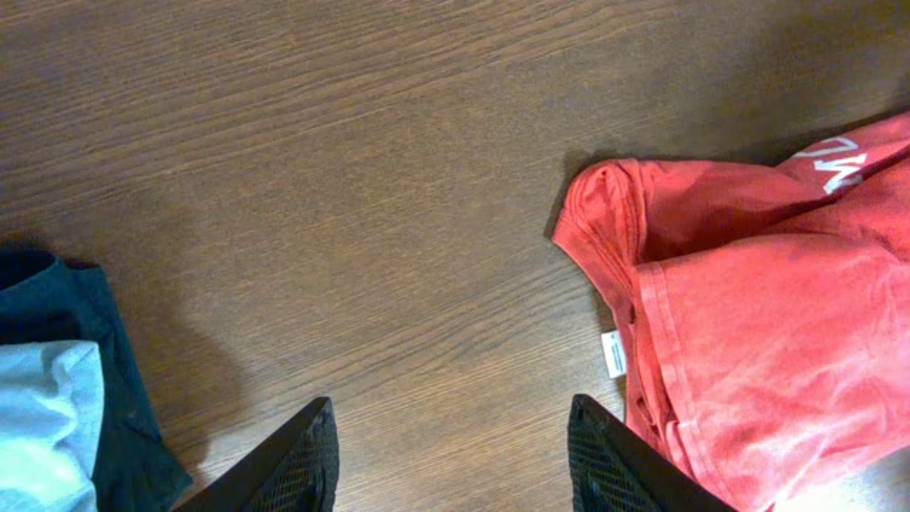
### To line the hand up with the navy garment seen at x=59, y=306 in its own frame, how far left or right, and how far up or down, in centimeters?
left 21.4 / down 6.0

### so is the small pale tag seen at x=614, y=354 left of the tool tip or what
no

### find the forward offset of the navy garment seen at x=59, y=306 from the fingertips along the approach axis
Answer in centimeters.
13.8

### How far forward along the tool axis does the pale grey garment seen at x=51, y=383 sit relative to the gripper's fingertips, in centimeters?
9.2

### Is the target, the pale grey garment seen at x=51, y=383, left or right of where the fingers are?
left

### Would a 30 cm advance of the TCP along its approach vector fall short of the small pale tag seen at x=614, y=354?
no

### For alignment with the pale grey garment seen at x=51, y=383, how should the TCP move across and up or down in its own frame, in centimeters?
left 18.6 / down 7.3

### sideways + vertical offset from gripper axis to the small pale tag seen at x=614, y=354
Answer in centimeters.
right 11.0 / down 13.0

